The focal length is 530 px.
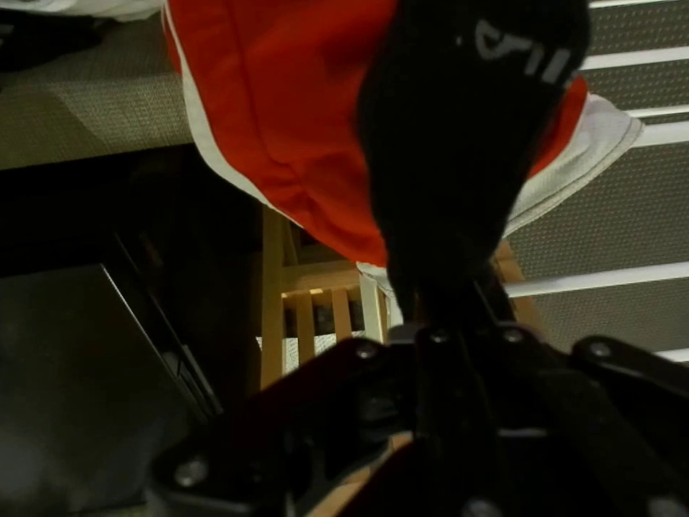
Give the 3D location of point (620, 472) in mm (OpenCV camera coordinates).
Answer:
(40, 31, 75)

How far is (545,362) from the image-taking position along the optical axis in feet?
0.38

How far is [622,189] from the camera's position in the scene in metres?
1.69

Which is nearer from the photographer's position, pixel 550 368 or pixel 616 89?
pixel 550 368

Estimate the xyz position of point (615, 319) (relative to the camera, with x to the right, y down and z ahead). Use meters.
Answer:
(1.094, 0.248, 2.112)

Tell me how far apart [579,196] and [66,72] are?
153.8cm

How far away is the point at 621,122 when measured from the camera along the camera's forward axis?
0.814ft

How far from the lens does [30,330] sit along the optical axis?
2.024 ft

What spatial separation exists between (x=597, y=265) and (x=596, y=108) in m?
1.89

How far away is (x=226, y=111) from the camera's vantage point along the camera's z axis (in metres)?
0.20

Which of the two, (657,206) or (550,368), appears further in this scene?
(657,206)

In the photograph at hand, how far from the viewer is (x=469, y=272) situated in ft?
0.51

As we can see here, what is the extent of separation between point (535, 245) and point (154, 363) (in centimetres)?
148.8

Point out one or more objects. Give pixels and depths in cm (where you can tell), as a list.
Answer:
- red-orange fabric (305, 108): 20.2 cm
- sock (462, 137)

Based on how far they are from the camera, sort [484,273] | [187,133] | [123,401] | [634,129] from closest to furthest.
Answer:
[484,273]
[634,129]
[187,133]
[123,401]

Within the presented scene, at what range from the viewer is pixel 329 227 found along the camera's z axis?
272 mm

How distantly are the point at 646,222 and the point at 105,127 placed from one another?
1781 millimetres

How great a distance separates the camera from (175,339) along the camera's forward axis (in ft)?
2.40
